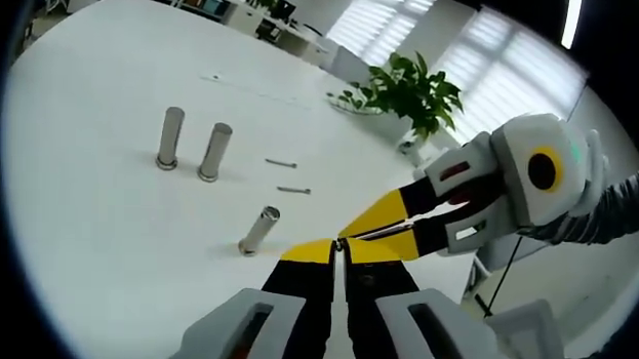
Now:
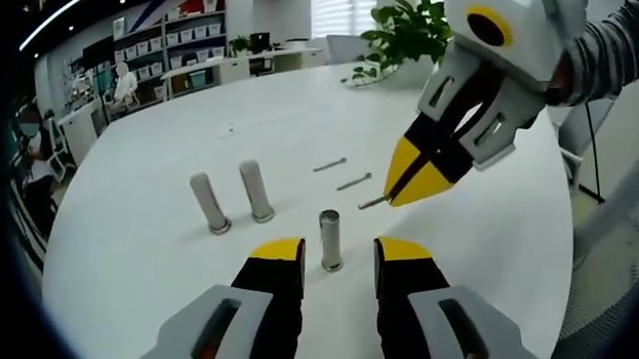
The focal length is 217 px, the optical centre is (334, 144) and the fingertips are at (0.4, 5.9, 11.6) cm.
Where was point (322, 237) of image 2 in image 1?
[255, 225]
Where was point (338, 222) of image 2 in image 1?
[276, 220]
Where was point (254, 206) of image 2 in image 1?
[205, 162]
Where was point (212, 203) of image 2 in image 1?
[174, 140]
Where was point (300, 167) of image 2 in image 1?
[256, 150]
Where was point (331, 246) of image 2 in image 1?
[258, 236]
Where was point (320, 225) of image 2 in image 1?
[261, 215]
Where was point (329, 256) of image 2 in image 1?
[250, 242]
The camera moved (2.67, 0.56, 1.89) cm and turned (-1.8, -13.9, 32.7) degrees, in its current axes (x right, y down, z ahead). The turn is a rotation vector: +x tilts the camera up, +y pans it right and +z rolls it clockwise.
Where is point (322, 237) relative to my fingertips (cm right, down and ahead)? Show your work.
Same point in image 1: (255, 225)
Lens distortion: small
Corrected for the turn = (255, 225) rotated by (1.8, 13.9, -32.7) degrees = (360, 230)
Parallax in x = 360 − 322 = 38 px
Pixels from centre = 360 − 334 = 26 px
Depth = (focal length × move right − pixels from centre × move ahead) / parallax = (217 × 2.67 − 26 × 1.89) / 38 = (579.39 − 49.14) / 38 = 530.25 / 38 = 14.0 cm
Right of the camera ≈ -0.8 cm
Down from the camera ≈ 6.4 cm
From the fingertips = (right, down, depth) − fingertips = (-0.8, 6.4, 14.0) − (0.4, 5.9, 11.6) = (-1.2, 0.5, 2.4) cm
Between the fingers? no
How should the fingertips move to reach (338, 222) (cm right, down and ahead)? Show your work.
Same point in image 1: (276, 220)
Lens distortion: small
Corrected for the turn = (276, 220) rotated by (1.8, 13.9, -32.7) degrees = (374, 216)
Parallax in x = 374 − 338 = 36 px
Pixels from centre = 374 − 334 = 40 px
Depth = (focal length × move right − pixels from centre × move ahead) / parallax = (217 × 2.67 − 40 × 1.89) / 36 = (579.39 − 75.6) / 36 = 503.79 / 36 = 14.0 cm
Right of the camera ≈ 0.3 cm
Down from the camera ≈ 5.2 cm
From the fingertips = (right, down, depth) − fingertips = (0.3, 5.2, 14.0) − (0.4, 5.9, 11.6) = (-0.1, -0.7, 2.4) cm
Between the fingers? no
